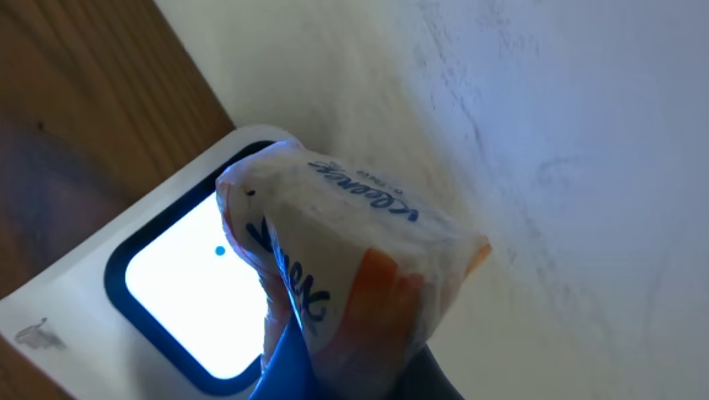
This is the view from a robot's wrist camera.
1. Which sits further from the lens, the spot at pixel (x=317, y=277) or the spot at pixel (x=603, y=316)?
the spot at pixel (x=603, y=316)
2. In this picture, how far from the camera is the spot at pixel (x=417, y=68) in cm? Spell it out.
eighteen centimetres
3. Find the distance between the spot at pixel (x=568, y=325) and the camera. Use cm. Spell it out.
twenty-one centimetres
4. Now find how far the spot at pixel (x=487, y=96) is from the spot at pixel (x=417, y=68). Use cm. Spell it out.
three centimetres
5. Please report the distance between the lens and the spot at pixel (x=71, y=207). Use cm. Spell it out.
eighteen centimetres
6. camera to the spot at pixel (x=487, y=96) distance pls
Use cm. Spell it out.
seventeen centimetres
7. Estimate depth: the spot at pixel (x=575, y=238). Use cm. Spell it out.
eighteen centimetres
